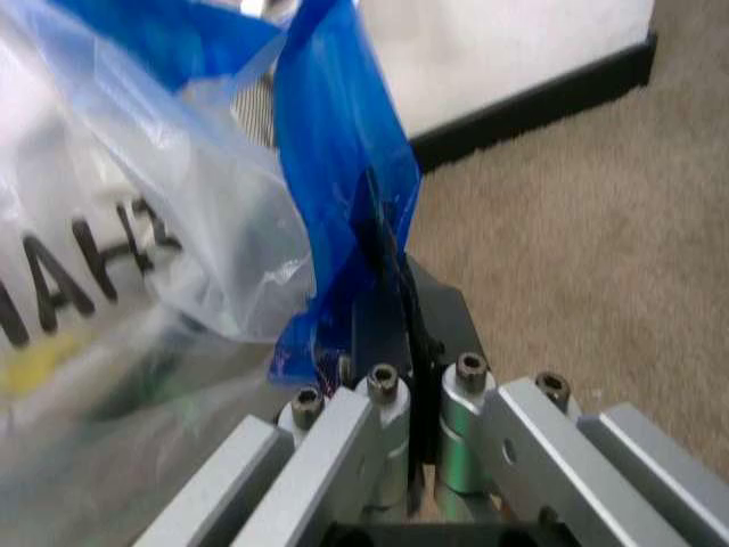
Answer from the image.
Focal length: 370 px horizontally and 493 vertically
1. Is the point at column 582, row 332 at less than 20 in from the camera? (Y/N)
Y.
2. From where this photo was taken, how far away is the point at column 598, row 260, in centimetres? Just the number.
37.9
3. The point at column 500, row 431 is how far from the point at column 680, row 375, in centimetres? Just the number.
33.3
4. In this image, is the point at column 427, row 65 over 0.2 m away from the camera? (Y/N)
Y.
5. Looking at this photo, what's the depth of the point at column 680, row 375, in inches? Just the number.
12.1
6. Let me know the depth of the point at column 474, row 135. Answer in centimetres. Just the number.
48.6
